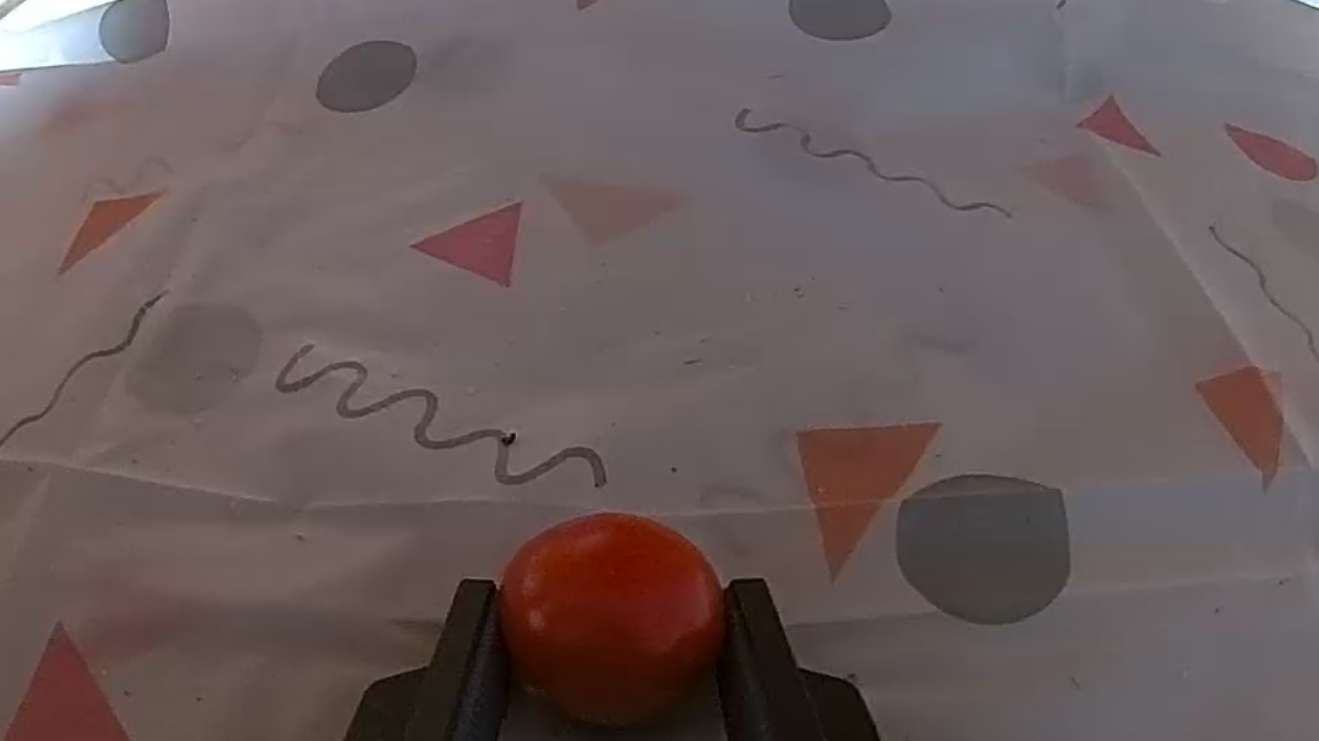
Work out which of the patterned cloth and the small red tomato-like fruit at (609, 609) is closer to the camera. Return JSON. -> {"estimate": "small red tomato-like fruit"}
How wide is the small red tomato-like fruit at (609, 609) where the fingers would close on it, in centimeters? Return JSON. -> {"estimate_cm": 2.9}
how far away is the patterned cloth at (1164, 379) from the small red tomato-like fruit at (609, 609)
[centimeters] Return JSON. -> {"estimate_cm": 12.0}
